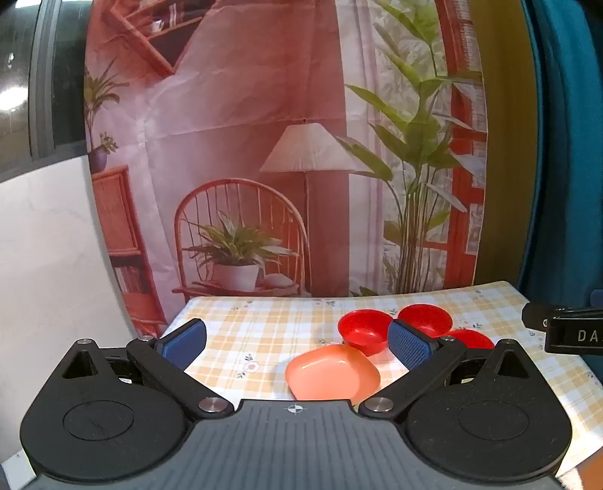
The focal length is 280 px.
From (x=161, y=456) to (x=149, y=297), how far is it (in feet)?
3.39

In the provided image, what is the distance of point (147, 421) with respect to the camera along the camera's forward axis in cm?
4.9

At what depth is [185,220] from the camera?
0.80m

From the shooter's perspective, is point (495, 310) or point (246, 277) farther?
point (246, 277)

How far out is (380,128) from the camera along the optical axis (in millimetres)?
628

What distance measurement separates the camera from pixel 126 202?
0.79 metres

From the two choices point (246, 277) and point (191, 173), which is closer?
point (191, 173)

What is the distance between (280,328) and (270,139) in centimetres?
46.5

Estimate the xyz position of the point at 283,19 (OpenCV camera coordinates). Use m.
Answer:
(-0.029, -0.608, 0.537)

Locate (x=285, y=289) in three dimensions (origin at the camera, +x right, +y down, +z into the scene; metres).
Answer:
(-0.030, 0.103, 0.846)

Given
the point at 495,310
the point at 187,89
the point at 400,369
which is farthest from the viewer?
the point at 187,89

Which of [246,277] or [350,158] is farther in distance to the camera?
[246,277]

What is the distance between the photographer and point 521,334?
47.0 centimetres

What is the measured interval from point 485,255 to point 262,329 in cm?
68.3

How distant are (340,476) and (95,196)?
3.507 ft

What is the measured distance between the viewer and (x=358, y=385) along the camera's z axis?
450mm

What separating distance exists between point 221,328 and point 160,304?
433mm

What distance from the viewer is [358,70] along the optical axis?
1.886 feet

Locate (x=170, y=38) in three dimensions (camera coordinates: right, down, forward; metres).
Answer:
(-0.362, -0.628, 0.573)

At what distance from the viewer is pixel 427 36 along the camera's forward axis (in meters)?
0.50

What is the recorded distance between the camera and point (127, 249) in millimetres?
864

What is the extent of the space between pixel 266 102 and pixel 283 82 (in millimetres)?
68

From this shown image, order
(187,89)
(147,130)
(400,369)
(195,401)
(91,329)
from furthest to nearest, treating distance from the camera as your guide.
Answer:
(91,329) > (147,130) > (187,89) > (400,369) > (195,401)
